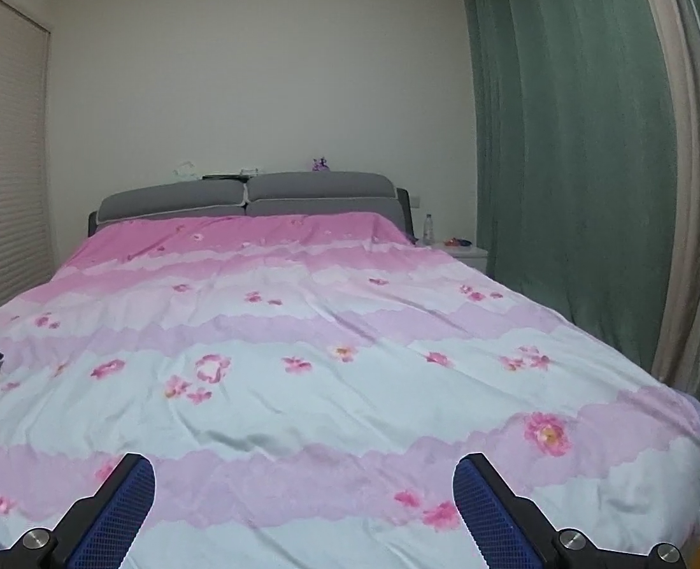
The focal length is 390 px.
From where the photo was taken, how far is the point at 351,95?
245.6 cm

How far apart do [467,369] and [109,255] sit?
1574mm

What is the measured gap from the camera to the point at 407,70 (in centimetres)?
246.9

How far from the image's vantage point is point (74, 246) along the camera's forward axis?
2263 millimetres

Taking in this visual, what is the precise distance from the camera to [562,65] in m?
1.641

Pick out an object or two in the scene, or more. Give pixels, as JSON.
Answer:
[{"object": "nightstand", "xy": [461, 252]}]

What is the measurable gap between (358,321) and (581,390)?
47.8 cm

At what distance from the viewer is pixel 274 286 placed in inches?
40.50

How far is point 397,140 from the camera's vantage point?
2.575 m

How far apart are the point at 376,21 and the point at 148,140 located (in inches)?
69.74

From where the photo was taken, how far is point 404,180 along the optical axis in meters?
2.646

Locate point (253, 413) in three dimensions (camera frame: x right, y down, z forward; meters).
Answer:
(-0.137, 0.185, 0.531)

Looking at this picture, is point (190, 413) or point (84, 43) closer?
point (190, 413)

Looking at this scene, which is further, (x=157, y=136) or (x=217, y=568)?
(x=157, y=136)

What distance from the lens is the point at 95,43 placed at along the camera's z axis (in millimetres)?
1983

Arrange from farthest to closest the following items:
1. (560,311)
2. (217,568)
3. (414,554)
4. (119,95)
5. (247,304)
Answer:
(119,95) > (560,311) > (247,304) > (414,554) > (217,568)

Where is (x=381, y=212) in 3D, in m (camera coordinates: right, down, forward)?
(0.187, -0.426, 2.292)

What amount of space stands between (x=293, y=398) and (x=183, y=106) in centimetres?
240.0
